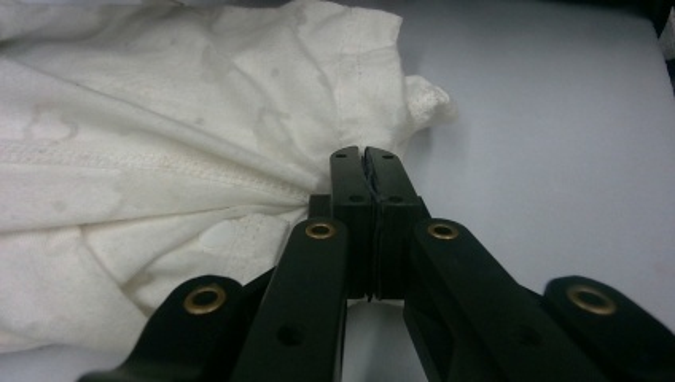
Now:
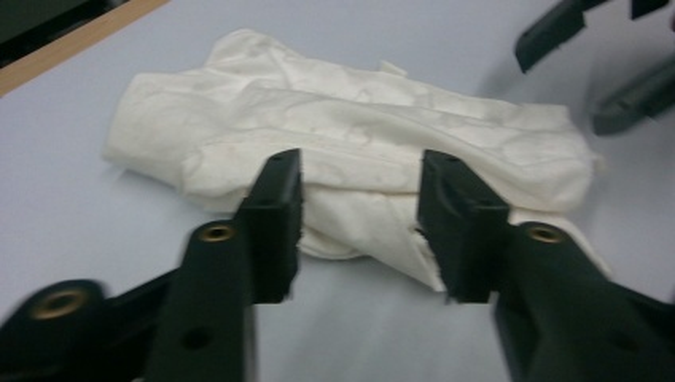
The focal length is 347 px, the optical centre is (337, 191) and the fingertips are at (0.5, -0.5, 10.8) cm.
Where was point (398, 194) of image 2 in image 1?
[110, 224]
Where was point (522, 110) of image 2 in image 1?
[344, 14]
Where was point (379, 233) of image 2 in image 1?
[66, 305]
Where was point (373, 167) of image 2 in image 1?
[51, 185]
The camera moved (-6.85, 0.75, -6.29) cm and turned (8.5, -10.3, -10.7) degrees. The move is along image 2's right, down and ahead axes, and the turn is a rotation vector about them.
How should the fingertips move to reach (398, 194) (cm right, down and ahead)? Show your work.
Same point in image 1: (110, 224)
Lens distortion: small
Without the rotation = (110, 224) rotated by (-8.5, 10.3, 10.7) degrees = (181, 237)
Parallax in x = 181 - 398 = -217 px
Pixels from centre = 181 - 337 = -156 px
Depth = (focal length · move right - pixels from centre · move ahead) / parallax = (347 · (-6.85) - (-156) · (-6.29)) / (-217) = (-2376.95 - 981.24) / (-217) = -3358.19 / (-217) = 15.5 cm
Right of the camera = (x - centre x) · depth / focal length = (398 - 337) · 15.5 / 347 = 2.7 cm
Down from the camera = (y - centre y) · depth / focal length = (194 - 191) · 15.5 / 347 = 0.1 cm
From the fingertips = (right, down, depth) - fingertips = (2.7, 0.1, 15.5) - (0.5, -0.5, 10.8) = (2.2, 0.6, 4.7) cm
Would the fingertips close on that exact spot? no
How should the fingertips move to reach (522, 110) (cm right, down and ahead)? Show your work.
Same point in image 1: (344, 14)
Lens distortion: small
Without the rotation = (344, 14) rotated by (-8.5, 10.3, 10.7) degrees = (432, 81)
Parallax in x = 432 - 522 = -90 px
Pixels from centre = 432 - 337 = 95 px
Depth = (focal length · move right - pixels from centre · move ahead) / parallax = (347 · (-6.85) - 95 · (-6.29)) / (-90) = (-2376.95 - (-597.55)) / (-90) = -1779.4 / (-90) = 19.8 cm
Right of the camera = (x - centre x) · depth / focal length = (522 - 337) · 19.8 / 347 = 10.6 cm
Down from the camera = (y - centre y) · depth / focal length = (110 - 191) · 19.8 / 347 = -4.6 cm
From the fingertips = (right, down, depth) - fingertips = (10.6, -4.6, 19.8) - (0.5, -0.5, 10.8) = (10.1, -4.1, 9.0) cm
Would the fingertips close on that exact spot? no
